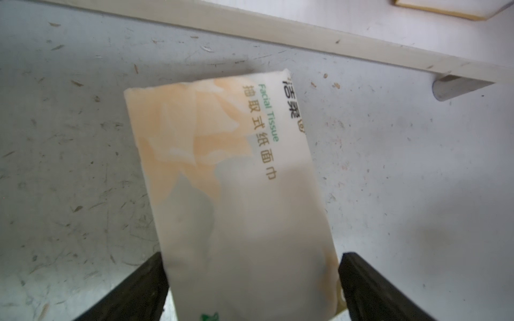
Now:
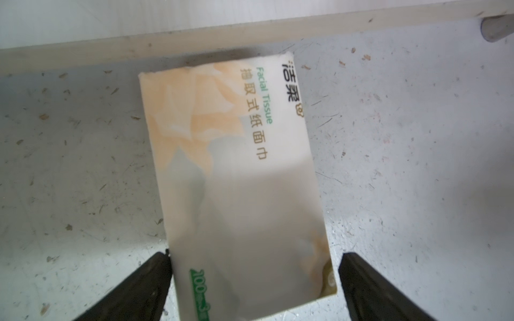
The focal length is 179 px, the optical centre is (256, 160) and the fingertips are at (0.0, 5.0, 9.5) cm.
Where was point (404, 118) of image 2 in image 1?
[363, 150]
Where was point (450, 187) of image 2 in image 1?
[396, 223]
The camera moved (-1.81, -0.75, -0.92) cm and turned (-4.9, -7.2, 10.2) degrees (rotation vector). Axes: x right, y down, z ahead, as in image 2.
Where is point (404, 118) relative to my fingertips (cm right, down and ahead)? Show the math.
Match in image 1: (363, 150)
Lens distortion: small
Without the rotation = (363, 150) rotated by (4.9, 7.2, -10.2) degrees = (392, 110)
Disparity in x = 392 - 404 = -12 px
Pixels from centre = 392 - 256 = 136 px
Depth = (focal length * move right - pixels from centre * move ahead) / disparity = (179 * (-1.81) - 136 * (-0.92)) / (-12) = (-323.99 - (-125.12)) / (-12) = -198.87 / (-12) = 16.6 cm
Right of the camera: about 13.8 cm
Down from the camera: about -3.6 cm
From the fingertips = (right, down, depth) - fingertips = (13.8, -3.6, 16.6) - (0.0, 5.0, 9.5) = (13.8, -8.6, 7.1) cm
Would the fingertips close on that exact spot? no
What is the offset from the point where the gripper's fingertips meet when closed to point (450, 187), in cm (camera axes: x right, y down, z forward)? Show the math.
Match in image 1: (396, 223)
Lens distortion: small
Without the rotation = (396, 223) rotated by (4.9, 7.2, -10.2) degrees = (442, 183)
Disparity in x = 442 - 450 = -8 px, too small to triangulate
Estimated depth: about 16.8 cm
Right of the camera: about 18.3 cm
Down from the camera: about 2.4 cm
From the fingertips = (right, down, depth) - fingertips = (18.3, 2.4, 16.8) - (0.0, 5.0, 9.5) = (18.3, -2.6, 7.3) cm
Would the fingertips close on that exact spot? no
